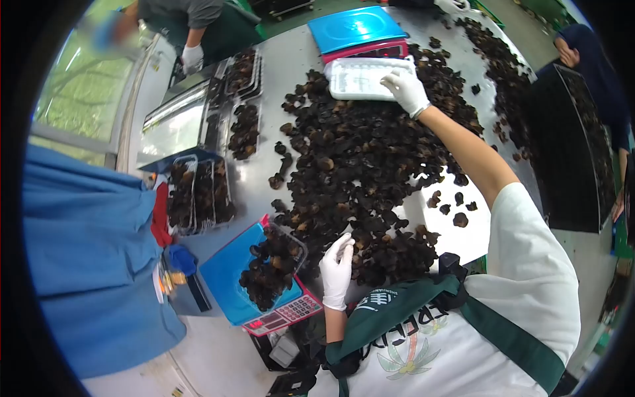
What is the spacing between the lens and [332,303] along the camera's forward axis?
36.0cm

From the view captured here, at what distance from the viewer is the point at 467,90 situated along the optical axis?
1.703 ft

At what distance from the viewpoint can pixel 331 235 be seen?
0.546 meters

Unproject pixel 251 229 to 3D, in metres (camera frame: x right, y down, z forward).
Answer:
(-0.207, 0.071, 0.491)

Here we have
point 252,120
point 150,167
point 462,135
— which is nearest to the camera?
point 462,135

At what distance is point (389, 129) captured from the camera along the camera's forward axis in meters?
0.513

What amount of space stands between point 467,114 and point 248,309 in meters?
0.885

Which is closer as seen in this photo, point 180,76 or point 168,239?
point 168,239

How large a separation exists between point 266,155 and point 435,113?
1.610ft

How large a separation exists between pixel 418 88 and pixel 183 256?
981 millimetres

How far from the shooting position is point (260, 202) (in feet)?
2.039

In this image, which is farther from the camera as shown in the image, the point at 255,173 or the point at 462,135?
the point at 255,173

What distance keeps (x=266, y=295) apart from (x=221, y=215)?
31.5cm

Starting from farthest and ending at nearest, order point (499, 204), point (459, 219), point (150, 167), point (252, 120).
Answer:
point (150, 167) > point (252, 120) > point (459, 219) > point (499, 204)

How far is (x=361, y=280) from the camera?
533mm

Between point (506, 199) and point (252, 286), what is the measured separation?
56.7cm

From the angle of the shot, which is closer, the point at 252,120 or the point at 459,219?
the point at 459,219

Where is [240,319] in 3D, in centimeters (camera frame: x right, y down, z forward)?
(-27.7, 35.7, 49.5)

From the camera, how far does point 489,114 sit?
1.670 ft

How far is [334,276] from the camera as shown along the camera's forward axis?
0.378 meters

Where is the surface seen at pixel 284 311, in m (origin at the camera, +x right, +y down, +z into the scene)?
(-0.141, 0.322, 0.523)

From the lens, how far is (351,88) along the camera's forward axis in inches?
19.58

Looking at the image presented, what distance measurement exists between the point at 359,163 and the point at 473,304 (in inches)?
16.57
